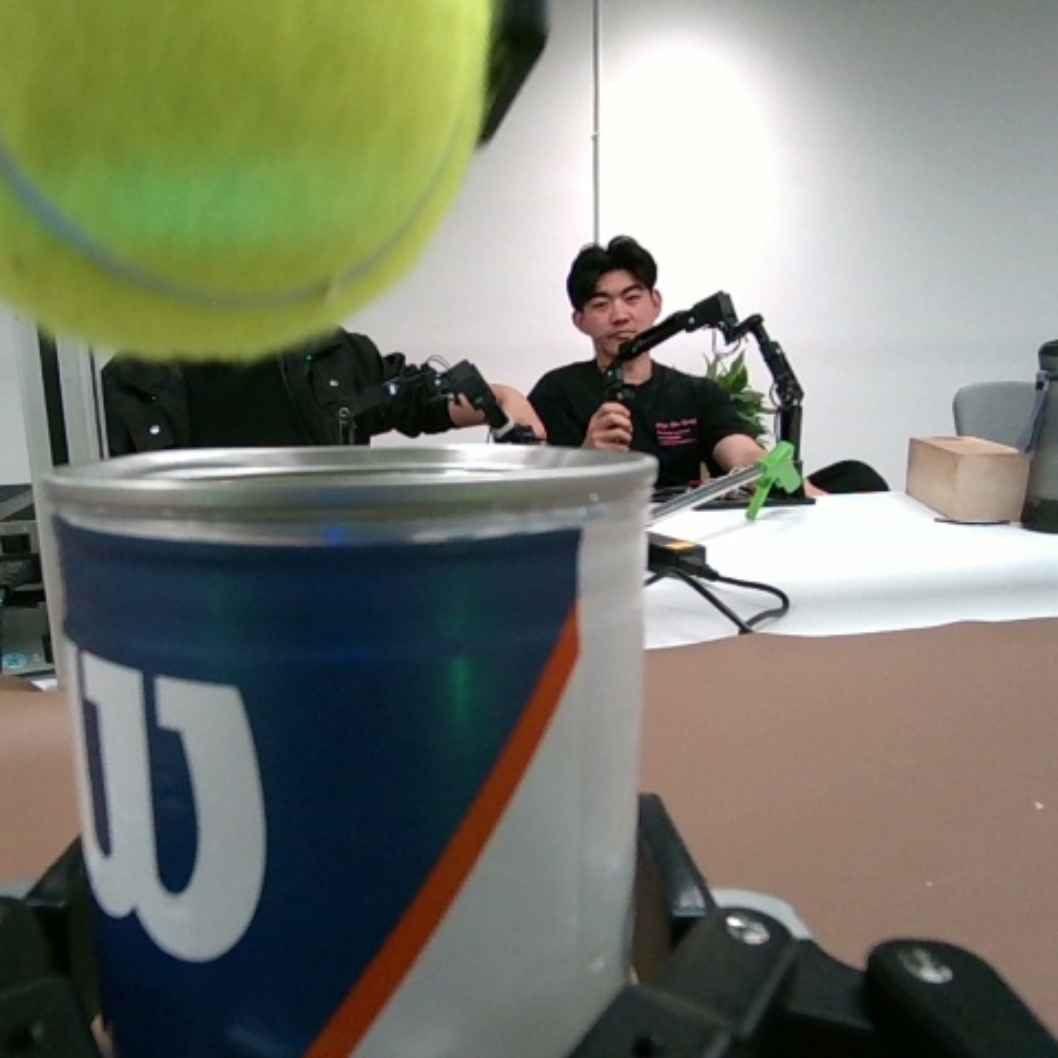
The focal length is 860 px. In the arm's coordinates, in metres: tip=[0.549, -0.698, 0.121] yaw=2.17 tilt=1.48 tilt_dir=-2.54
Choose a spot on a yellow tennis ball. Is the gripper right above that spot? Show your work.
Yellow tennis ball: at (197, 177)
Where the gripper would land: (391, 861)
Offset right in the picture ~ -0.026 m
Offset up in the picture ~ -0.010 m (measured in the arm's xy plane; from this camera angle, the point appears above the landing spot)
Picture right, in the arm's axes = (cos(yaw), sin(yaw)) = (cos(2.17), sin(2.17)) = (-0.564, 0.826)
Picture up, in the arm's axes = (-sin(yaw), cos(yaw)) = (-0.826, -0.564)
Move = offset right * picture right + offset up * picture up = -0.026 * (-0.564, 0.826) + (-0.010) * (-0.826, -0.564) = (0.023, -0.016) m
Goal = tip + move = (0.549, -0.698) + (0.023, -0.016) = (0.572, -0.714) m
Length of the move = sqrt(0.023**2 + (-0.016)**2) = 0.028 m
Lined up (within 0.02 m)? 0.028 >= 0.02, so no
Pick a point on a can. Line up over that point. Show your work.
Can: at (353, 666)
Where the gripper would land: (391, 861)
Offset right in the picture ~ 0.001 m
Offset up in the picture ~ -0.065 m (measured in the arm's xy plane; from this camera angle, the point appears above the landing spot)
Picture right, in the arm's axes = (cos(yaw), sin(yaw)) = (cos(2.17), sin(2.17)) = (-0.564, 0.826)
Picture up, in the arm's axes = (-sin(yaw), cos(yaw)) = (-0.826, -0.564)
Move = offset right * picture right + offset up * picture up = 0.001 * (-0.564, 0.826) + (-0.065) * (-0.826, -0.564) = (0.053, 0.037) m
Goal = tip + move = (0.549, -0.698) + (0.053, 0.037) = (0.602, -0.661) m
Length of the move = sqrt(0.053**2 + 0.037**2) = 0.065 m
Lined up before moving (within 0.02 m)? 0.065 >= 0.02, so no
